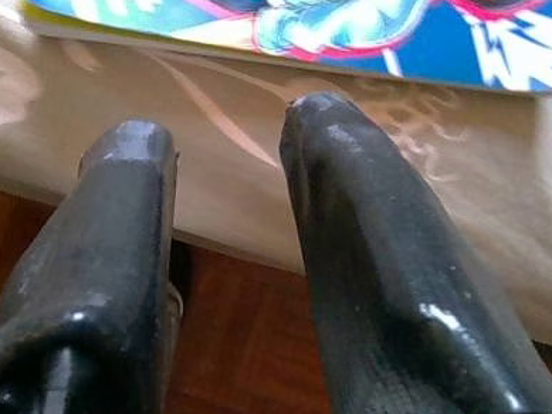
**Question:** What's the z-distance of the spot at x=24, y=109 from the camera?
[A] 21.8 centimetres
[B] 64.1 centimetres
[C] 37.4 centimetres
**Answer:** [A] 21.8 centimetres

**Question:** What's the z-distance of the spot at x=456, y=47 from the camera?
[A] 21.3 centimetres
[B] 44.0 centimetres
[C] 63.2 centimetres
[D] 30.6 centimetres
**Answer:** [A] 21.3 centimetres

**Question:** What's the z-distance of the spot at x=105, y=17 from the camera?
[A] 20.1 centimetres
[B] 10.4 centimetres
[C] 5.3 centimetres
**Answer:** [A] 20.1 centimetres

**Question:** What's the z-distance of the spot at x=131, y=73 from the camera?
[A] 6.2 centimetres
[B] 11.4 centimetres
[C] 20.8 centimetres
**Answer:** [C] 20.8 centimetres

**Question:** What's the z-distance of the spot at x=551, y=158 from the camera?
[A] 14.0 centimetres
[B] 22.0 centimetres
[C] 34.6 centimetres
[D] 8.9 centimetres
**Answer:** [B] 22.0 centimetres

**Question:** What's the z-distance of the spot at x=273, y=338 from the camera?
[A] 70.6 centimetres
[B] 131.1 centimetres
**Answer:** [A] 70.6 centimetres

